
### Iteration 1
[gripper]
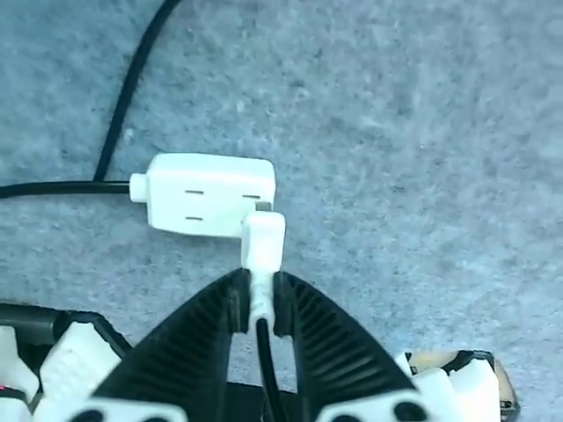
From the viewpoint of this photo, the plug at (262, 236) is 5.3 inches away.

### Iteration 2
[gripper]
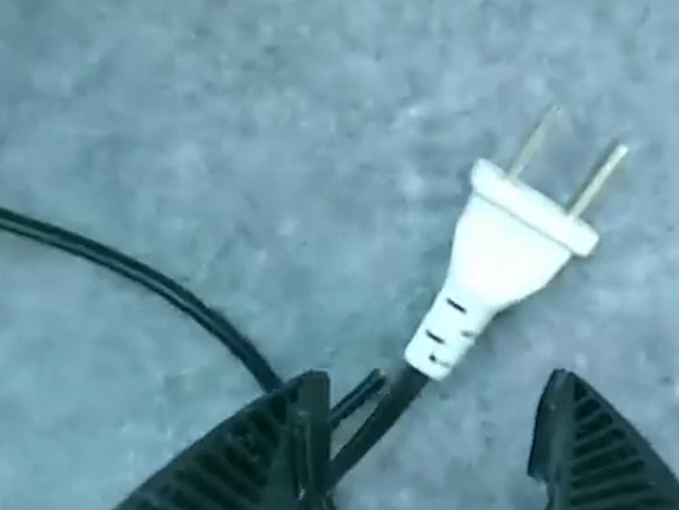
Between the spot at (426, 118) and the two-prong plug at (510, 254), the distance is 1.2 inches.
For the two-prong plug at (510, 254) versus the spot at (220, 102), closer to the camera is the two-prong plug at (510, 254).
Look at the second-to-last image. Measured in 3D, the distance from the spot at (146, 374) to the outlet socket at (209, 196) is 3.2 inches.
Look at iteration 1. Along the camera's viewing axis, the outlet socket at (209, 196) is 6.1 inches out.
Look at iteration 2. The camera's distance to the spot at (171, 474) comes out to 3.9 inches.
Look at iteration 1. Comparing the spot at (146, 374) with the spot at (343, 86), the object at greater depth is the spot at (343, 86).
